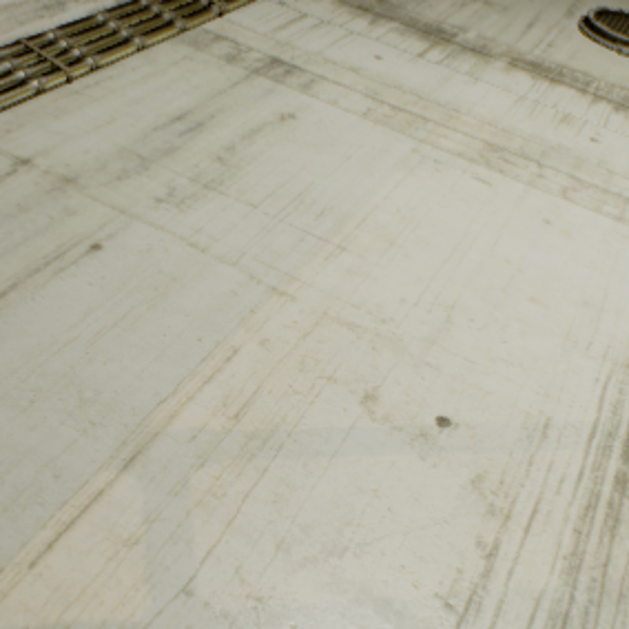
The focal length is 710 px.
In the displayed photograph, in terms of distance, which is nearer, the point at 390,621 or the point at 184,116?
the point at 390,621

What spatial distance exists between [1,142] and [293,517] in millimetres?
2133

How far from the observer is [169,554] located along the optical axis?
1709 millimetres

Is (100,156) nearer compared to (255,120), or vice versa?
(100,156)

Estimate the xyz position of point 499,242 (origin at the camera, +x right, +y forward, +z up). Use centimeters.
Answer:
(79, 329, 29)

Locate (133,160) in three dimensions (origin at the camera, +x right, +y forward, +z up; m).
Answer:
(-0.80, 3.16, 0.64)

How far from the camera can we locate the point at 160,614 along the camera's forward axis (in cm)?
158

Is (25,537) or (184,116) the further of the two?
(184,116)

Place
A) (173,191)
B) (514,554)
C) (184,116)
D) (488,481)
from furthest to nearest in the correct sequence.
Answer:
(184,116) > (173,191) > (488,481) > (514,554)

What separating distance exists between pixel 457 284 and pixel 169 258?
3.77 ft

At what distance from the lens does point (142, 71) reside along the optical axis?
12.6 ft

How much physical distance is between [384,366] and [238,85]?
2.14m

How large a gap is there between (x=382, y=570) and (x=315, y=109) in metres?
2.73

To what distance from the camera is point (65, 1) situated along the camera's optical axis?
156 inches

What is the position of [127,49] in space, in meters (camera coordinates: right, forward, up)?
(-1.01, 3.92, 1.36)

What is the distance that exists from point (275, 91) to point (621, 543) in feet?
9.45

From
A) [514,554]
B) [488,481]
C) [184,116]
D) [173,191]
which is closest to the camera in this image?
[514,554]

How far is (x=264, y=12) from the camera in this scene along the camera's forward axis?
490cm

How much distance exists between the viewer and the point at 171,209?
2.93 m

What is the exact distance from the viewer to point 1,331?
7.17 feet

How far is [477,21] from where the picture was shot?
18.6 feet

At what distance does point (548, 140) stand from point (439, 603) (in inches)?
123

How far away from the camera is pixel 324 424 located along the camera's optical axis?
219 cm
